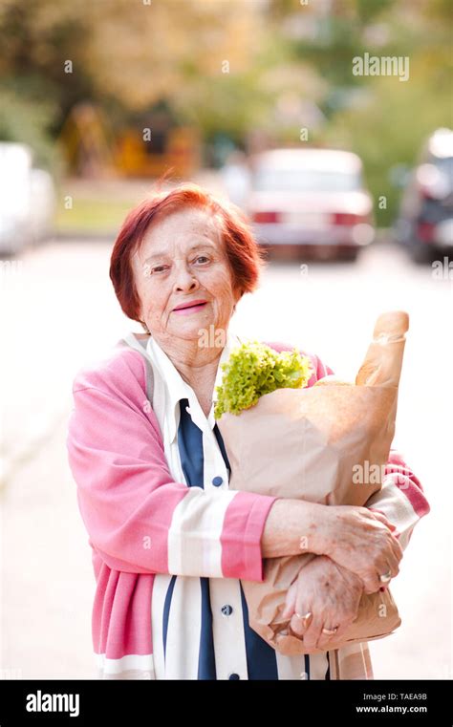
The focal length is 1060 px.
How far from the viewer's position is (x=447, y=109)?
78.8 feet

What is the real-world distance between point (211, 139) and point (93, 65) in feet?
41.4

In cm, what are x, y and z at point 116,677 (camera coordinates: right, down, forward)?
(-23, 65, 221)

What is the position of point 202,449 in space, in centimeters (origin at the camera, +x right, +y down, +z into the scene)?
(-5, 18, 224)

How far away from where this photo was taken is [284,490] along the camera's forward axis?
206 cm

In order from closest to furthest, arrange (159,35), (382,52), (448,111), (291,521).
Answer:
(291,521) → (448,111) → (159,35) → (382,52)

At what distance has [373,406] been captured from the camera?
205 centimetres

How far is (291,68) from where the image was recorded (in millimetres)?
42844

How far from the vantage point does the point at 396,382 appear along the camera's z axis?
2.07m

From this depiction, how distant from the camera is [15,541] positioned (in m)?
5.63

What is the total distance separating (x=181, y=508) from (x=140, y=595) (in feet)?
0.81

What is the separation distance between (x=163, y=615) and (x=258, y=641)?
20 centimetres

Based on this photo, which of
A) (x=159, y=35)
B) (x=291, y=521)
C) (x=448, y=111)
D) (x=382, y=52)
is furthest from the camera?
(x=382, y=52)

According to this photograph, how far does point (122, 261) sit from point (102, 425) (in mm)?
407

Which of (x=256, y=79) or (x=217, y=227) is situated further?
(x=256, y=79)

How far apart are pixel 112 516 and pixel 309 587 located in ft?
1.36

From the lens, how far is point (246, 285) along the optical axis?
8.04 feet

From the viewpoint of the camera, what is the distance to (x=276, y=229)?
16.6 metres

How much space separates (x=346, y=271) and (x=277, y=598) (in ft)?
46.8

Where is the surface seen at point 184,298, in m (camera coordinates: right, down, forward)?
(-0.09, -0.14, 2.29)

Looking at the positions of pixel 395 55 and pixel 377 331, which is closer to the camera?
pixel 377 331

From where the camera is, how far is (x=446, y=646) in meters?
4.48

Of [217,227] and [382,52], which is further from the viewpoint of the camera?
[382,52]
